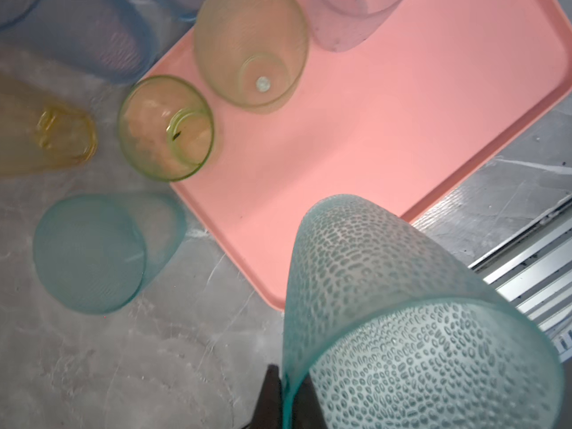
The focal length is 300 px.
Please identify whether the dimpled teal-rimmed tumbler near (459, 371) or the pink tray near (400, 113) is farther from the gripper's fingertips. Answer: The pink tray.
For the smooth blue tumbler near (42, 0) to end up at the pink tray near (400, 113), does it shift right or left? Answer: Right.
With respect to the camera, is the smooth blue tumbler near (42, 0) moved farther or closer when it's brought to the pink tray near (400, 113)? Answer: Farther.
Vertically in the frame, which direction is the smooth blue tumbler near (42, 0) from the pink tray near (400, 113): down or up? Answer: Up.
